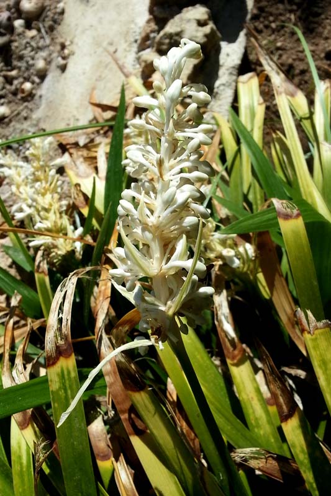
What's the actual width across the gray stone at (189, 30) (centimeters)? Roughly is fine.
5 cm, roughly.
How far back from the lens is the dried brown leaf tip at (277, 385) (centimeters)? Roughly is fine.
The depth is 34 cm.
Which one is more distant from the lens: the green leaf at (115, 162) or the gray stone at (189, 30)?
The gray stone, I'd say.
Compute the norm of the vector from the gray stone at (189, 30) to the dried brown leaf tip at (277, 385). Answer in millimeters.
Roughly 324 mm in a straight line.
